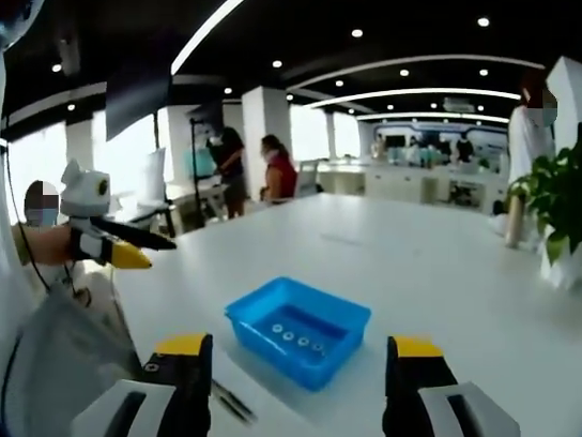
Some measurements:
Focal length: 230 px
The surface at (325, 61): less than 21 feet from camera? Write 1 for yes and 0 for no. 1
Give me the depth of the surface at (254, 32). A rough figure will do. 7 feet
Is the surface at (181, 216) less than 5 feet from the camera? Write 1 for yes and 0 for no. 0
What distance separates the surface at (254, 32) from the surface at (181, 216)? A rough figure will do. 8 feet
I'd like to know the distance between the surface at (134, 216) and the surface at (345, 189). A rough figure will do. 10 feet
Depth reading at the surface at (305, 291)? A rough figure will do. 1 foot
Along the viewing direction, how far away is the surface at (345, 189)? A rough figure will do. 11 feet
